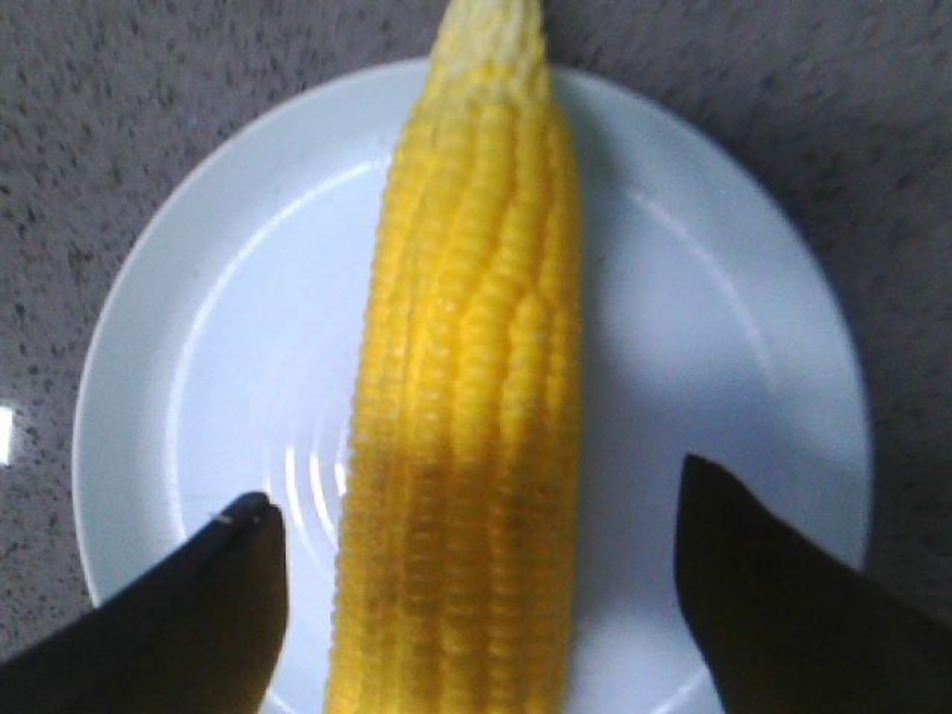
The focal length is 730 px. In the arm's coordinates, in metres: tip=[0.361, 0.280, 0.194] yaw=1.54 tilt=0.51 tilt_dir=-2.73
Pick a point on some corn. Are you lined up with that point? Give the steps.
Corn: pixel (457, 557)
Spot straight below the gripper: (504, 530)
Offset right in the image ≈ -0.008 m
Offset up in the image ≈ -0.004 m
Image right, in the arm's axes = (cos(yaw), sin(yaw)) = (cos(1.54), sin(1.54)) = (0.031, 1.000)
Image up, in the arm's axes = (-sin(yaw), cos(yaw)) = (-1.000, 0.031)
Move = offset right · image right + offset up · image up = -0.008 · (0.031, 1.000) + (-0.004) · (-1.000, 0.031) = (0.004, -0.008) m
Goal = tip + move = (0.361, 0.280) + (0.004, -0.008) = (0.365, 0.272) m
Distance to move = √(0.004² + (-0.008)²) = 0.009 m
Lined up (within 0.02 m)? 0.009 < 0.02, so yes
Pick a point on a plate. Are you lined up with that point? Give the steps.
Plate: pixel (219, 372)
Spot straight below the gripper: (504, 530)
Offset right in the image ≈ -0.084 m
Offset up in the image ≈ 0.031 m
Image right, in the arm's axes = (cos(yaw), sin(yaw)) = (cos(1.54), sin(1.54)) = (0.031, 1.000)
Image up, in the arm's axes = (-sin(yaw), cos(yaw)) = (-1.000, 0.031)
Move = offset right · image right + offset up · image up = -0.084 · (0.031, 1.000) + 0.031 · (-1.000, 0.031) = (-0.034, -0.083) m
Goal = tip + move = (0.361, 0.280) + (-0.034, -0.083) = (0.327, 0.197) m
Distance to move = √((-0.034)² + (-0.083)²) = 0.090 m
Lined up (within 0.02 m)? 0.090 ≥ 0.02, so no
